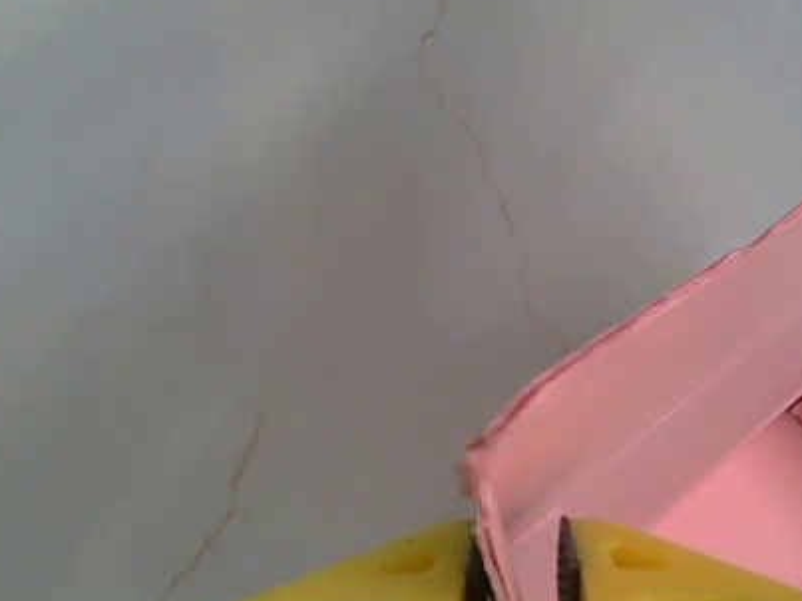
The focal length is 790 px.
Q: camera fixed. does the thin crack near (249,446) move left or right to get centred horizontally?
A: right
Q: I need the paper box near (617,426) at the thin crack near (249,446). Do I move it left or right in the picture?
A: left
Q: relative to the camera, is the thin crack near (249,446) farther or closer than the paper box near (617,426)?
A: farther
